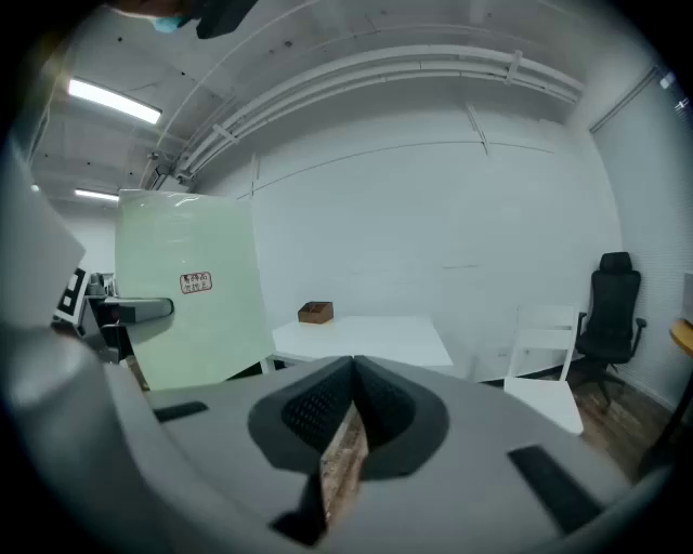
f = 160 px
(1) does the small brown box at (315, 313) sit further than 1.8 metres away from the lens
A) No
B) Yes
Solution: A
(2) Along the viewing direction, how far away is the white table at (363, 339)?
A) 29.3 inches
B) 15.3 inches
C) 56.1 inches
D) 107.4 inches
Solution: A
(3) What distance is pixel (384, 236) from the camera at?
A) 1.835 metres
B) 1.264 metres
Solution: B
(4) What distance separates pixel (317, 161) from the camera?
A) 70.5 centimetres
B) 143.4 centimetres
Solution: B
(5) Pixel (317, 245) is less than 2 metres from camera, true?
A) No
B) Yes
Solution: B
